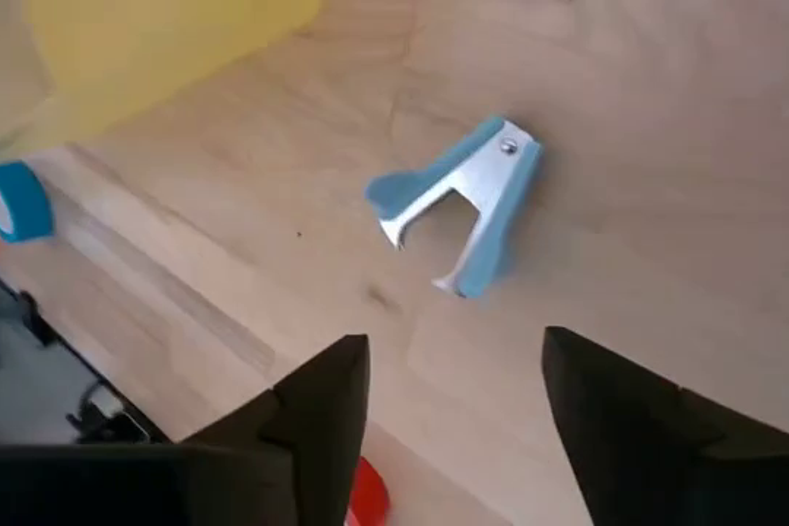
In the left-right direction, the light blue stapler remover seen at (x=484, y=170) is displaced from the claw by 1.2 cm to the right.
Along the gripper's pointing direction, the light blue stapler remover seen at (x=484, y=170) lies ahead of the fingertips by 5.1 cm.
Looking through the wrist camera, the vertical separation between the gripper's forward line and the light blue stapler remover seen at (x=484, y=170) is 3.2 cm up.
